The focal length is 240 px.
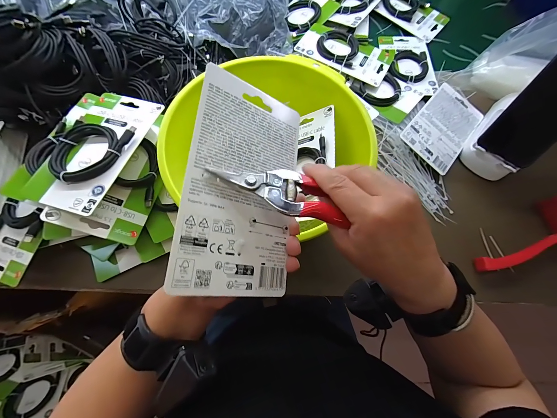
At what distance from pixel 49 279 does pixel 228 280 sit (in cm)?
33.3

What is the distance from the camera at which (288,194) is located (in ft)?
0.653

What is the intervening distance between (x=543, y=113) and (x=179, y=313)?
0.779 meters

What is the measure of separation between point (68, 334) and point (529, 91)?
1219mm

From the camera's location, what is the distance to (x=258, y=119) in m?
0.221

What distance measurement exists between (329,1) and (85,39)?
466mm

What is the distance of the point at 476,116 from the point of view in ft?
1.514

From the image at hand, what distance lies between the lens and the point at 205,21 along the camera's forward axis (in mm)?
414

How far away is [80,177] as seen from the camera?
29.5 centimetres

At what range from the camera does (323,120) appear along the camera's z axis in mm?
371

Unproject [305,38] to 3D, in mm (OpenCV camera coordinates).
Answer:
(52, -336, 482)

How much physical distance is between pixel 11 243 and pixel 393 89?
64.9cm

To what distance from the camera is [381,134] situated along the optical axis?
44.5cm

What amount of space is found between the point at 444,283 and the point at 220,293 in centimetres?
17.9

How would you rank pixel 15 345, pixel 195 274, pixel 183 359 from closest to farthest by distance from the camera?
pixel 195 274
pixel 183 359
pixel 15 345

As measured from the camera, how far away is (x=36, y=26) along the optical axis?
32.8 centimetres

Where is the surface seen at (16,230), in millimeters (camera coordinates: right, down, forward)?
(-363, 29, 338)

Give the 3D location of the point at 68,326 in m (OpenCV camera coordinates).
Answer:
(-0.517, 0.288, 0.601)

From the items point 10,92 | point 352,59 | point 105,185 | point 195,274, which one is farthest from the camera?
point 352,59

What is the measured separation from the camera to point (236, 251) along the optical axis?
0.621ft

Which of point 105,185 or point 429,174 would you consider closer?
point 105,185

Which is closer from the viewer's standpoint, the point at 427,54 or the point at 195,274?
the point at 195,274

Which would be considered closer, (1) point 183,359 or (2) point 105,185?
(1) point 183,359
